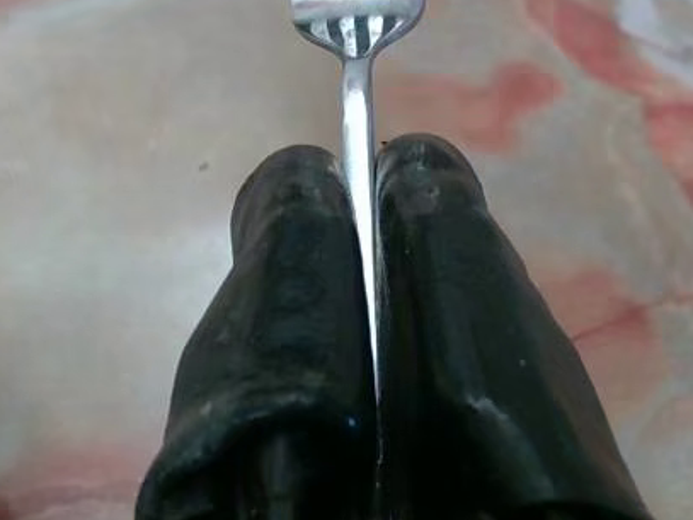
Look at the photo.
how much further back is point (564, 225) compared to point (681, 391)
Roughly is fine. Write numbers in words.
Answer:
Two centimetres.
how much further back is point (460, 24) compared to point (600, 283)
Roughly is fine. Write numbers in words.
Answer:
Five centimetres.
how much further back is point (513, 45) compared to point (80, 258)
Roughly is fine. Write numbers in words.
Answer:
Six centimetres.
